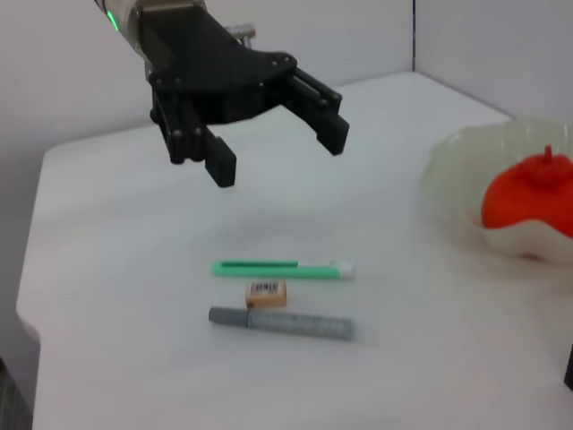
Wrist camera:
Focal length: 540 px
- the eraser at 266,290 measured width: 0.022 meters
- physical length of the eraser at 266,290: 0.032 meters
- farther target (the glue stick at 282,323, the knife at 282,267): the knife
- sensor-to-eraser at 266,290 distance: 0.436 meters
